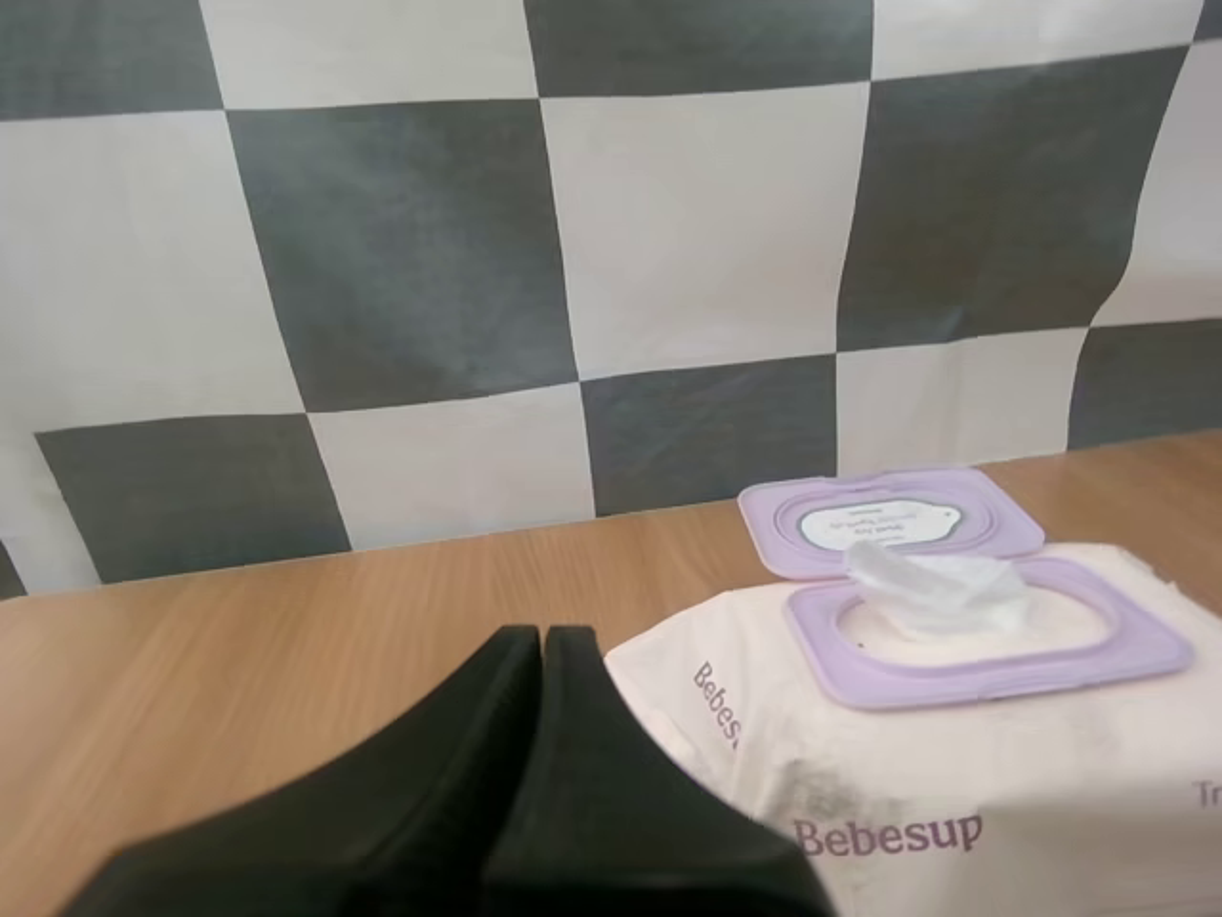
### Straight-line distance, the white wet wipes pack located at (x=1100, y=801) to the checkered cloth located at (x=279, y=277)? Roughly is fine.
Approx. 0.41 metres

